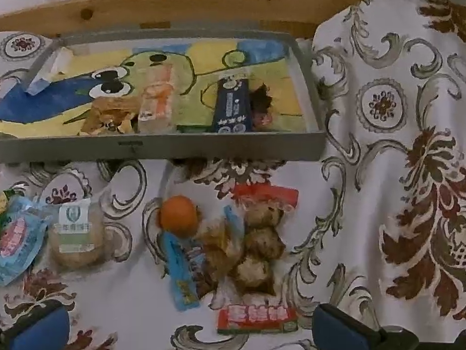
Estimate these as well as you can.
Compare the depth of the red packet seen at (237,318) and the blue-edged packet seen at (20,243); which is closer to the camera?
Looks like the red packet.

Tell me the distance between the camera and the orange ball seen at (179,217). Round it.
Maybe 13 in.

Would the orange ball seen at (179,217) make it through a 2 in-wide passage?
Yes

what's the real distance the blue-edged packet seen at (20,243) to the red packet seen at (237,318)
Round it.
Around 8 in.

